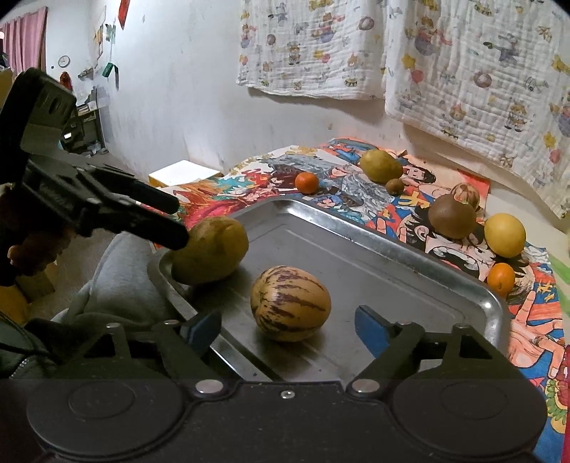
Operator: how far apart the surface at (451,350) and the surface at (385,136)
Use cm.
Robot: 57.9
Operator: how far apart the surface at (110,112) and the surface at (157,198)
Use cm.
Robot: 324.0
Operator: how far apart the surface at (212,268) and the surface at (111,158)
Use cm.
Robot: 353.3
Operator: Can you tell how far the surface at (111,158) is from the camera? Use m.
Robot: 2.730
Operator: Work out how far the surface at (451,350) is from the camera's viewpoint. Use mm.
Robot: 67
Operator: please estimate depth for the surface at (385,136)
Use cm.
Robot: 54.4
